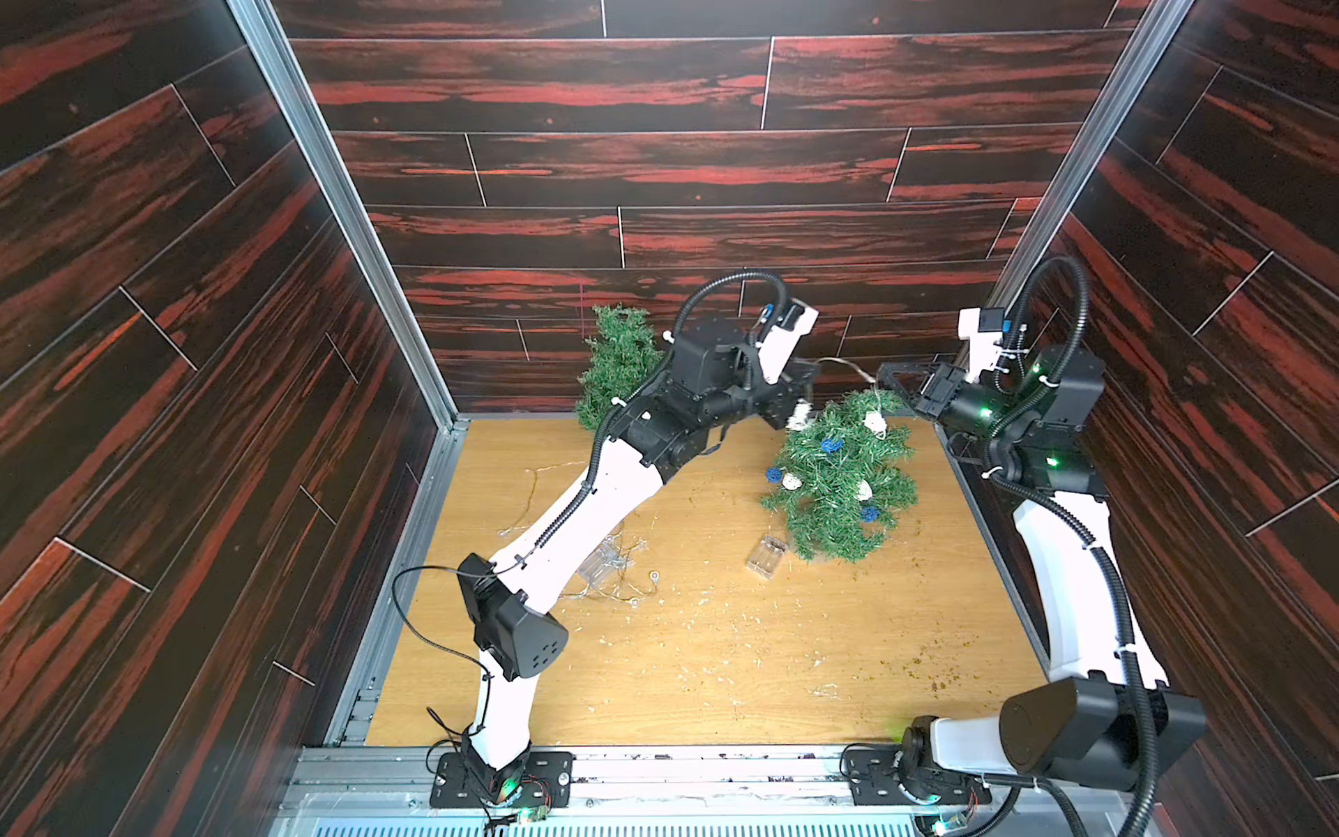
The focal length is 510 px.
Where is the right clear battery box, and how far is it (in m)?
(768, 552), 0.984 m
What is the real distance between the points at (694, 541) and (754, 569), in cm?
12.7
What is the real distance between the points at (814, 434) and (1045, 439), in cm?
30.0
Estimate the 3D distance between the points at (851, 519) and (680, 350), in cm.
46.2
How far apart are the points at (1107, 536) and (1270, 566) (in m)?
0.283
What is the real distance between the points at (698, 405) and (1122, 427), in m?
0.665
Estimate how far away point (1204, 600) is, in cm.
63.7
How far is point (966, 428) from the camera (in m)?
0.610
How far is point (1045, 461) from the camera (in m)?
0.515
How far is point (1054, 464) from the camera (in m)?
0.513
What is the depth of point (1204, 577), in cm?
63.6
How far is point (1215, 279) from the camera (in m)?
0.612
